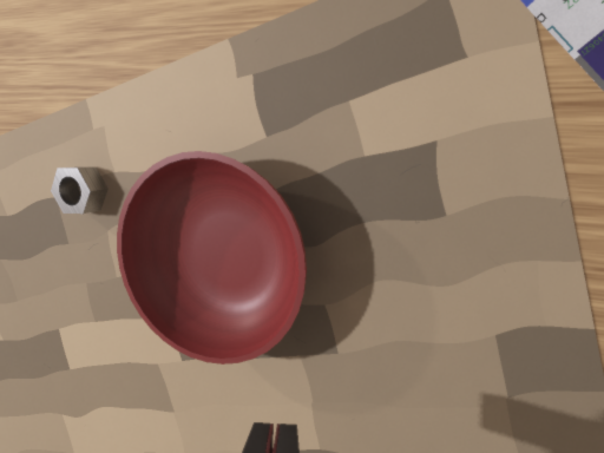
The gripper tips — how far from the nut? Answer in metres. Leave out the unit.
0.190
Is the bowl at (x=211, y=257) left or right of the robot hand?
left
Looking at the image, does the surface at (x=267, y=267) sit to the right of the end effector? (yes/no)
no
In the wrist cam view, is the bowl up or down from where the gripper points, and by how much? Answer in metres. Leave out the unit. Positive means down.
-0.048
Please tell me if, in the camera image, the end effector must shift up or down to be aimed at the surface at (x=281, y=178).
up
If I want the jaws centered on the surface at (x=590, y=166) vertically in the wrist view, how far up or down do I go? Answer in metres. Leave out the unit. Positive means down.
-0.096
Which way is the surface at (x=590, y=166) from the fingertips, left or right, and how far? Answer in metres. Leave out the unit. Use signs: + is left.
-0.120
